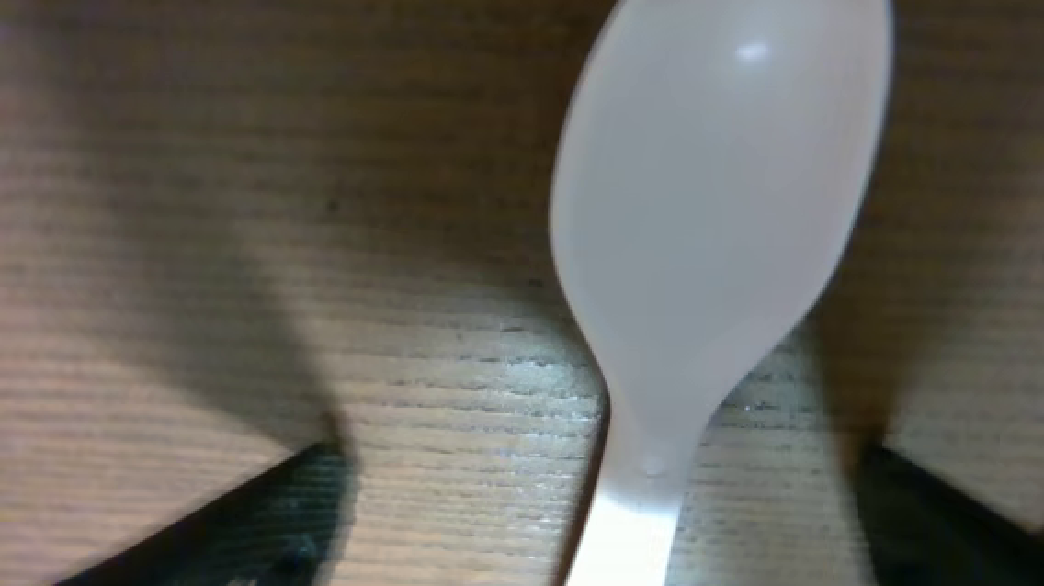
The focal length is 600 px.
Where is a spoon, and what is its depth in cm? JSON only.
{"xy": [725, 123], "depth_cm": 6.0}
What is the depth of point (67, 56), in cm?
6.7
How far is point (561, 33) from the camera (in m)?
0.06
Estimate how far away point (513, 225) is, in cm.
7.6
